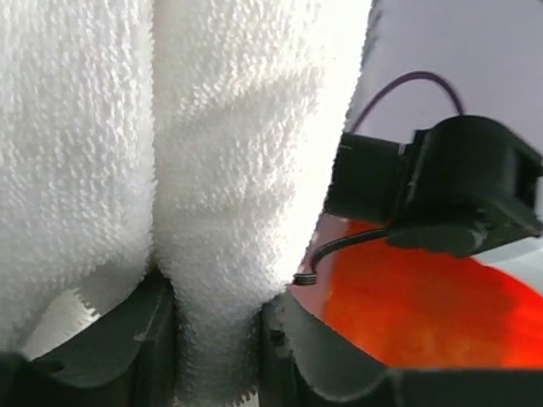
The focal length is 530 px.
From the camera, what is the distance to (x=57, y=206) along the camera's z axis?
10.9 cm

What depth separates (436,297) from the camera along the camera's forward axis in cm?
71.0

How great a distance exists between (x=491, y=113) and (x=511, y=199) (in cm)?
36.6

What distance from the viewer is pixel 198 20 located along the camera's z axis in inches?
3.91

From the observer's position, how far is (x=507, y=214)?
325mm

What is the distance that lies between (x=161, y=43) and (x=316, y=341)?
0.065 meters

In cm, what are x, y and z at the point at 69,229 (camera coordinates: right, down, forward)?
(-4.4, 0.6, 11.1)

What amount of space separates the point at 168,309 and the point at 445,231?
0.856ft

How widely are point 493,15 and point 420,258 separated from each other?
321 mm

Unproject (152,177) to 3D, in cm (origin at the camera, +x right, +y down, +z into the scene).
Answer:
(-2.6, -0.6, 11.4)

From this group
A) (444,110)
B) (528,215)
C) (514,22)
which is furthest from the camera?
(444,110)

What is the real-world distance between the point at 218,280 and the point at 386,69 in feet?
1.972

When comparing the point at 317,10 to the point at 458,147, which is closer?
the point at 317,10

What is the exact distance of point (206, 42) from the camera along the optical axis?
10.0 centimetres

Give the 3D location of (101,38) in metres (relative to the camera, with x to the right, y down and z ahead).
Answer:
(-0.033, -0.032, 0.099)

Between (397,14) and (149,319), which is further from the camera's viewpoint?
(397,14)

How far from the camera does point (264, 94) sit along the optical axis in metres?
0.104

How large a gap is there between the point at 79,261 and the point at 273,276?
0.144ft

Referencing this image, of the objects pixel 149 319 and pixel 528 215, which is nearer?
pixel 149 319

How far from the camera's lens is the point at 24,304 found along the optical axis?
116 millimetres

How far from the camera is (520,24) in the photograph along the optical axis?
586 millimetres

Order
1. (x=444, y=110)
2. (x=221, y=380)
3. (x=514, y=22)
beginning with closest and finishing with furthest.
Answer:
1. (x=221, y=380)
2. (x=514, y=22)
3. (x=444, y=110)

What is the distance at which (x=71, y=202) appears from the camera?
0.358 ft
